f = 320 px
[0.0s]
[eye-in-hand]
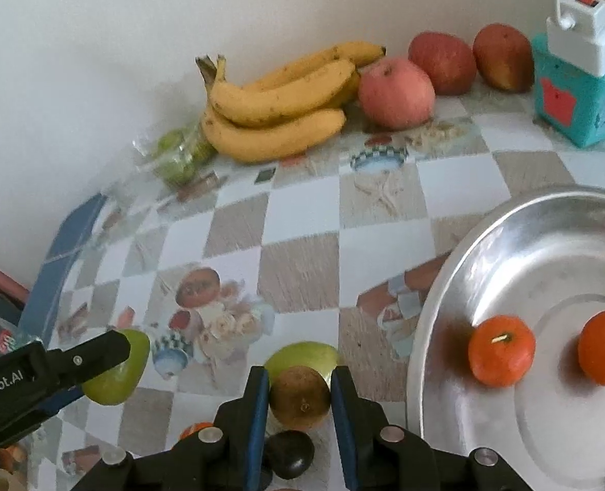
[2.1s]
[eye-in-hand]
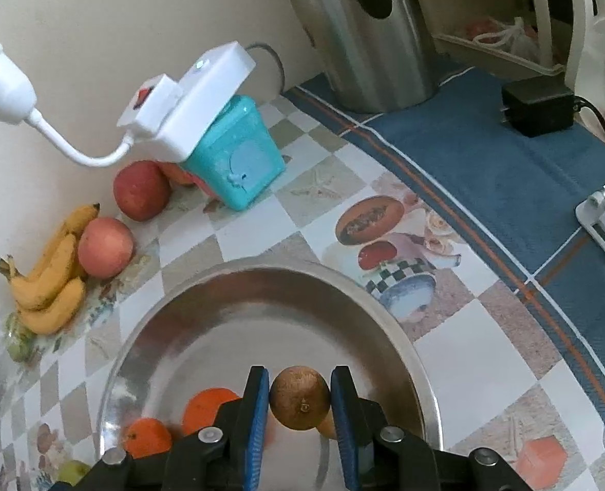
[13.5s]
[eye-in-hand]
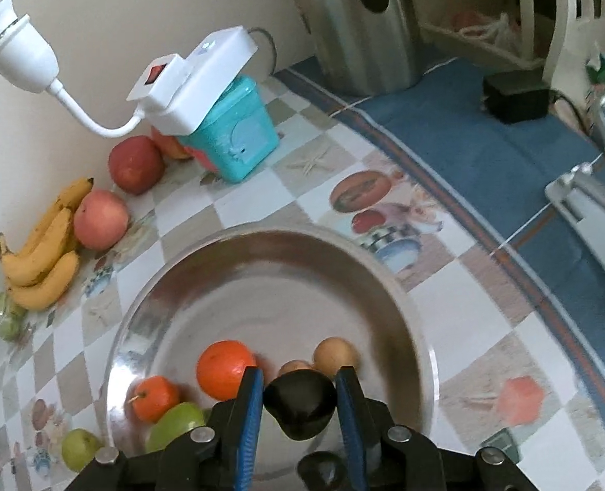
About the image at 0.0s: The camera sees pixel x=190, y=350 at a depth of 23 cm.
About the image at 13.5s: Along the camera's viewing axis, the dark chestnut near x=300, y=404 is 10 cm out.
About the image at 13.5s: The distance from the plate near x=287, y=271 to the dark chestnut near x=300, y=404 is 12 cm.
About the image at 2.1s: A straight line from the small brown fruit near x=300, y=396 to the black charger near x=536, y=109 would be 27 cm long.
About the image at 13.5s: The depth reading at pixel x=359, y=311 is 19 cm.
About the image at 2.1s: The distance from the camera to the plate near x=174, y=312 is 21 cm.
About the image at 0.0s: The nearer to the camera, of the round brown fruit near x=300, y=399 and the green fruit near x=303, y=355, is the round brown fruit.
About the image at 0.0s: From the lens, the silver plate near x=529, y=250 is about 16 cm away.
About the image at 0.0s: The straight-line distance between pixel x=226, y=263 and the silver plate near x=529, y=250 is 23 cm.
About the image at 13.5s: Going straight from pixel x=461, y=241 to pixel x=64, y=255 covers 42 cm.
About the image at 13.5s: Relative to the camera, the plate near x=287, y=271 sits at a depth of 22 cm.
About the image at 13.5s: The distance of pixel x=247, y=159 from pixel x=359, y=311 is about 18 cm.
